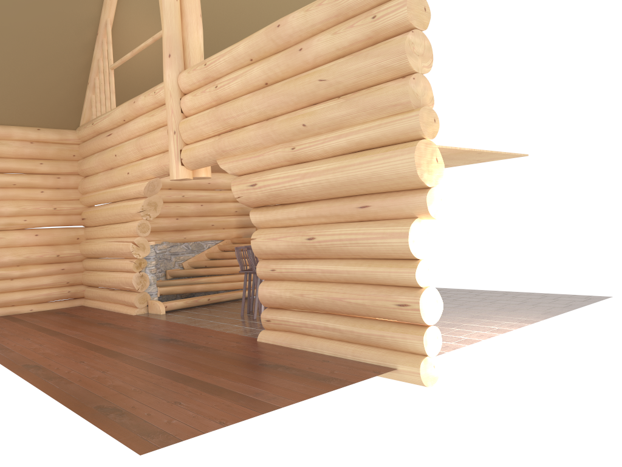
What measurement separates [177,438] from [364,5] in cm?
501

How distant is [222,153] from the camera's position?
8521 millimetres

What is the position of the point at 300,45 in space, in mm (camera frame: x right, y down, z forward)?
(-132, -2470, 7076)

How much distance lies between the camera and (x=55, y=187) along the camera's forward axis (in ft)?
43.1

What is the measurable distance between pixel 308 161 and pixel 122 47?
8.06m

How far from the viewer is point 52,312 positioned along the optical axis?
493 inches

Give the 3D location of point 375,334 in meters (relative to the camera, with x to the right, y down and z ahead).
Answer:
(0.74, 1.16, 6.20)

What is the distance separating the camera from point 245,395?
5.24 m

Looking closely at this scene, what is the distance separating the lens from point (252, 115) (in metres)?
7.90

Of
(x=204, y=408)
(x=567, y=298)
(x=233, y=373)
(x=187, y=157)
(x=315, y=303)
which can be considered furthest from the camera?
(x=567, y=298)

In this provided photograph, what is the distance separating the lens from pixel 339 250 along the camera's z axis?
6.57 meters

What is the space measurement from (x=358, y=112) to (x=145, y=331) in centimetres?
541

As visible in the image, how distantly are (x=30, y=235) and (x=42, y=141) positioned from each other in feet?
7.47

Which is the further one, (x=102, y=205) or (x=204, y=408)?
(x=102, y=205)

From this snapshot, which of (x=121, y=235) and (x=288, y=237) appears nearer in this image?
(x=288, y=237)

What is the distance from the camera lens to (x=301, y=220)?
727 cm

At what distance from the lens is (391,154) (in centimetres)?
586

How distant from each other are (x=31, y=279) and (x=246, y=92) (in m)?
7.97

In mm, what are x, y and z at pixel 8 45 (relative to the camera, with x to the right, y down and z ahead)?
(-6462, -3999, 11496)

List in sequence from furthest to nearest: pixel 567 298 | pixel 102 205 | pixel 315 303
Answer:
pixel 102 205, pixel 567 298, pixel 315 303

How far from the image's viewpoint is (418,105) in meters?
5.81

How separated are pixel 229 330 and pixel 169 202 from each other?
5.46m

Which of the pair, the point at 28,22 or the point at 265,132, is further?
the point at 28,22
